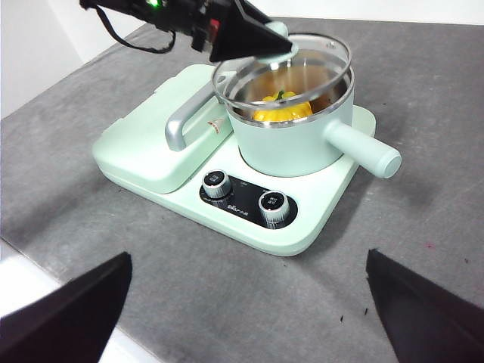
1. Which gripper-frame move puts the fingers right at the yellow pumpkin seen at (301,110) in meters?
0.057 metres to the right; 0.010 metres up; 0.267 metres forward
2. Forward distance along the tool axis, fingertips to the lid seen at (243,81) in meters?
0.354 metres
3. Gripper-to-lid seen at (243,81) alignment offset, please. Give it in meters.
0.006 metres to the left; 0.032 metres up
